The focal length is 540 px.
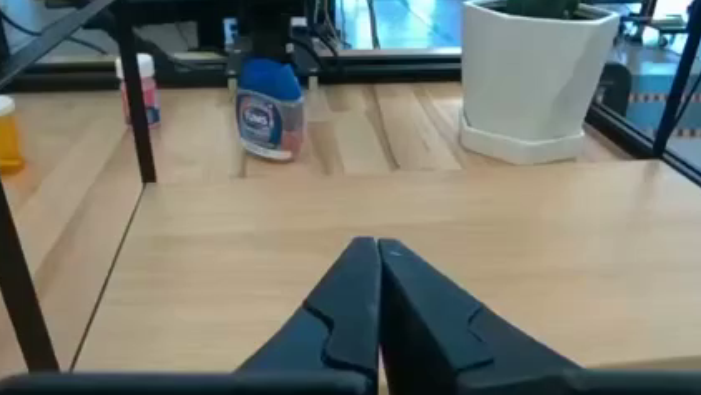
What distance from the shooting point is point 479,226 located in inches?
13.82

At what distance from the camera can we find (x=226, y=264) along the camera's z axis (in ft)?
1.015

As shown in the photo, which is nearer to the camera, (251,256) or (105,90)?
(251,256)

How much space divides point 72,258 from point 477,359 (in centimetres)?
38.9

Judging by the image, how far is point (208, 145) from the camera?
558 mm

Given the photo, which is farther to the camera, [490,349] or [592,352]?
[592,352]

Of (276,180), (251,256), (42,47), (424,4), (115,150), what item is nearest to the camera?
(42,47)

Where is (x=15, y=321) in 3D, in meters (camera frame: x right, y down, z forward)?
(-0.118, 0.044, 0.188)

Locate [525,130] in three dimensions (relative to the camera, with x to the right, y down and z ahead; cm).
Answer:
(16.6, -6.4, 51.8)

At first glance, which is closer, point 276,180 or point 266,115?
point 276,180

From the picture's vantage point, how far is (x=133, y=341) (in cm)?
25.7

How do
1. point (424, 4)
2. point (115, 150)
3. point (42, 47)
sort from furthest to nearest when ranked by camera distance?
point (424, 4)
point (115, 150)
point (42, 47)

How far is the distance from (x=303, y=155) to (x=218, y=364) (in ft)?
1.043

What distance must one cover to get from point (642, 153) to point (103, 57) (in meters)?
0.703

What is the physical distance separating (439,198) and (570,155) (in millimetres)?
231

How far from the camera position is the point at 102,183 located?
1.583 feet

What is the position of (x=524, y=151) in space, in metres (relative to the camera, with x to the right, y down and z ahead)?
(0.166, -0.044, 0.524)

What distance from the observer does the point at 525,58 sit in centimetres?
48.2

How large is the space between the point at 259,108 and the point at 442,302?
44.1 centimetres

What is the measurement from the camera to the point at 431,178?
15.98 inches

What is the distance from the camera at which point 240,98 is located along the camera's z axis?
510mm

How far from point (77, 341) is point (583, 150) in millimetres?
492

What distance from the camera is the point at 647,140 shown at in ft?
1.809
